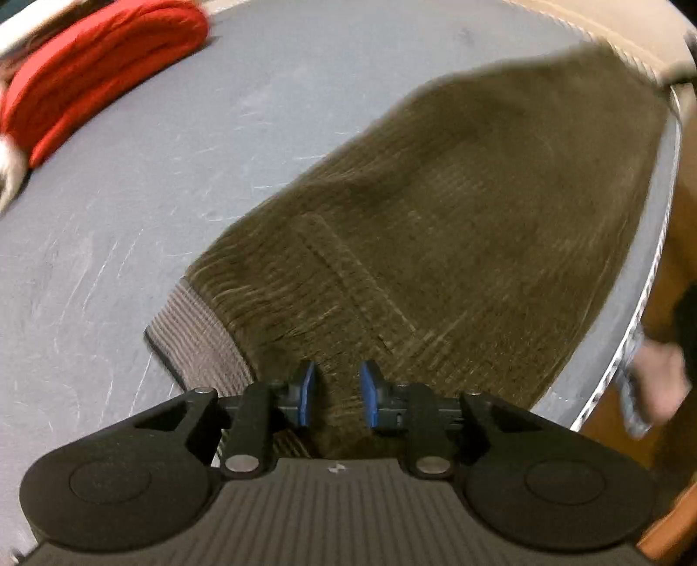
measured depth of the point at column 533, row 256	7.6 inches
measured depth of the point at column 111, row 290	10.5 inches
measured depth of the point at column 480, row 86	10.0 inches
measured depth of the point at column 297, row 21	22.8 inches
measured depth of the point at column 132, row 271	10.7 inches
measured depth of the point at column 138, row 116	18.0 inches
